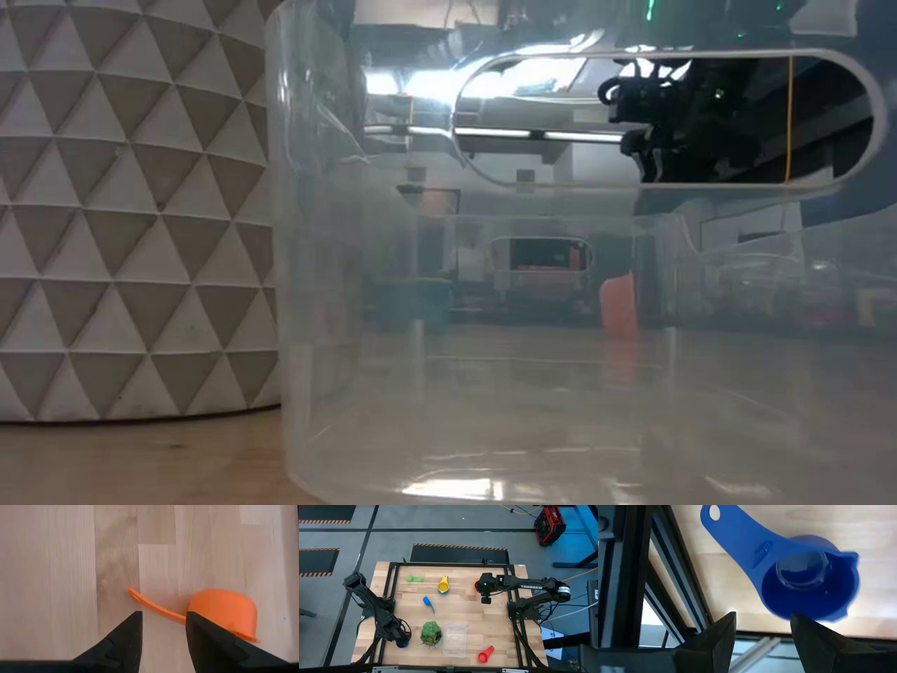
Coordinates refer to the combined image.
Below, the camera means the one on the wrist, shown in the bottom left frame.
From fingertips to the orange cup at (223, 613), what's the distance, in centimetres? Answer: ~9.4 cm
